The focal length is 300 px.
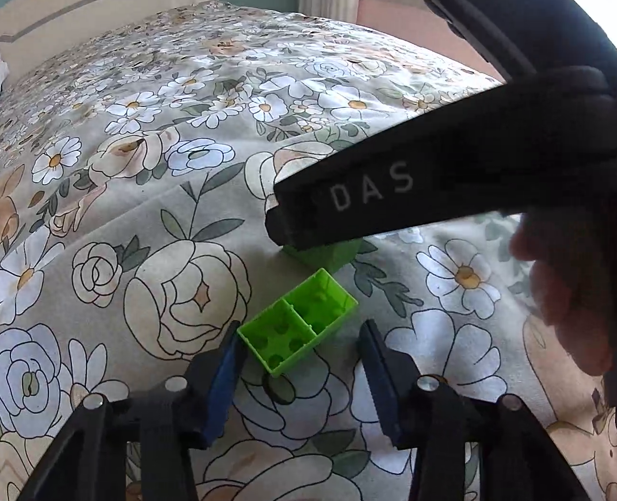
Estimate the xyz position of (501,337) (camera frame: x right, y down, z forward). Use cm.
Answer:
(10.1, 4.5, 12.4)

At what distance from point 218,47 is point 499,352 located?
0.601 metres

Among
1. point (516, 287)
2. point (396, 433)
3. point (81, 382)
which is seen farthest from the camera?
point (516, 287)

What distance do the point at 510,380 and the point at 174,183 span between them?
0.219 meters

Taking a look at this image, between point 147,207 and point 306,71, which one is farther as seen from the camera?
point 306,71

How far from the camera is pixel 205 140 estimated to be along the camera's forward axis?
20.6cm

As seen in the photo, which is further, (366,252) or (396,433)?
(366,252)

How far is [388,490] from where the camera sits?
83 mm

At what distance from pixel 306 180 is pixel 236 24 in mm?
861

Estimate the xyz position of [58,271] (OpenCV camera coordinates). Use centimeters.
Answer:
(-14.6, 1.1, 12.4)

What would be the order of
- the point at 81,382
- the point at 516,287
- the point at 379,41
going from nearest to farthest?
the point at 81,382 < the point at 516,287 < the point at 379,41

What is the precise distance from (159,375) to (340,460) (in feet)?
0.269

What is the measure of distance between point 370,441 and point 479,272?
0.362ft

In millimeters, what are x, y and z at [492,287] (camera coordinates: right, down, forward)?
(105, 20, 142)

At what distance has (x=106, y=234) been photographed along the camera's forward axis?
0.464 feet

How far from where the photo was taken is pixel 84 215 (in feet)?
0.499

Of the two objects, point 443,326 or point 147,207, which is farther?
point 147,207

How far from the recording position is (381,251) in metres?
0.154

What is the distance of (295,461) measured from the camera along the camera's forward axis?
0.300 feet

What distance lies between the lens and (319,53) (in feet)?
1.301

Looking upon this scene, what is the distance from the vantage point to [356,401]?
4.20 inches

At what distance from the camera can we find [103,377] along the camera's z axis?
0.324ft

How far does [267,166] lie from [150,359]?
0.129 m
